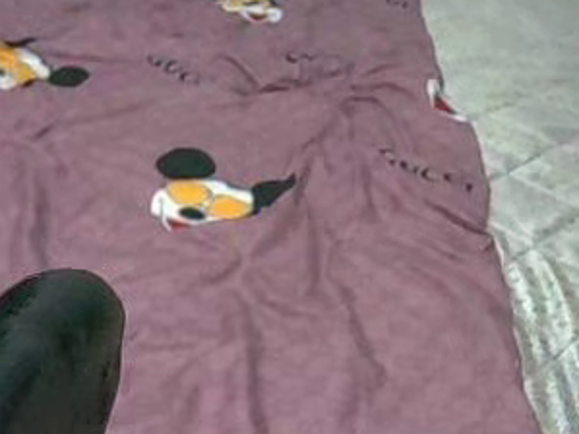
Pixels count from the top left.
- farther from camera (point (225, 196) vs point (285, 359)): point (225, 196)
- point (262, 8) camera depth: 1072 millimetres
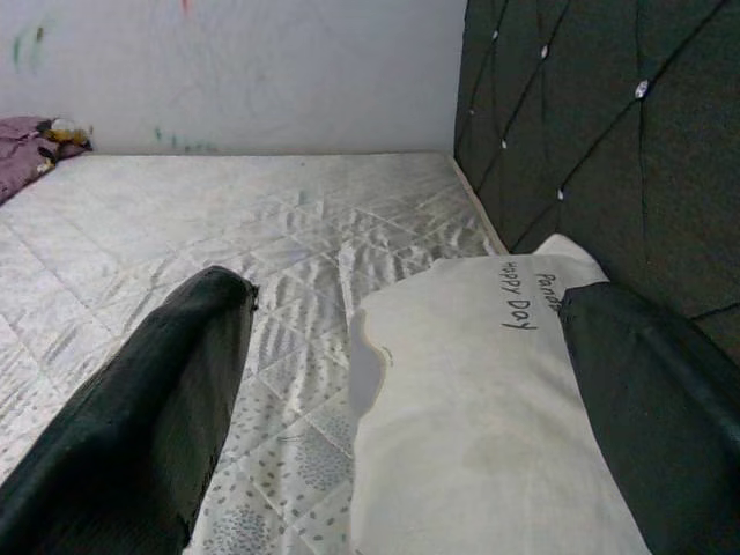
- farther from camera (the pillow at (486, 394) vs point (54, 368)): point (54, 368)
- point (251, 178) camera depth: 1210 millimetres
